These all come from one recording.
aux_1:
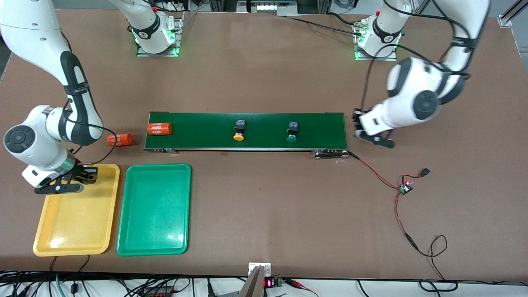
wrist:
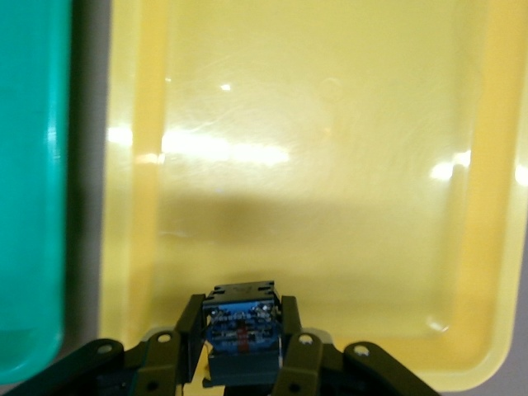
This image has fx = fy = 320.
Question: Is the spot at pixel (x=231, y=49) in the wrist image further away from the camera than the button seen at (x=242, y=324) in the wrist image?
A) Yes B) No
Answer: A

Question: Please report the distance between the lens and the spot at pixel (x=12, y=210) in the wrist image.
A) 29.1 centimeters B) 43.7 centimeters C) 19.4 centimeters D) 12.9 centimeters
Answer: C

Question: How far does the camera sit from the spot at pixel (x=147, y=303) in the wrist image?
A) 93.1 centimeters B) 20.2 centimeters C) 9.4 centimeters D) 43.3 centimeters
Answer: B

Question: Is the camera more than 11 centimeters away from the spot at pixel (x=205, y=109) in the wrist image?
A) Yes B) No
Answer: A

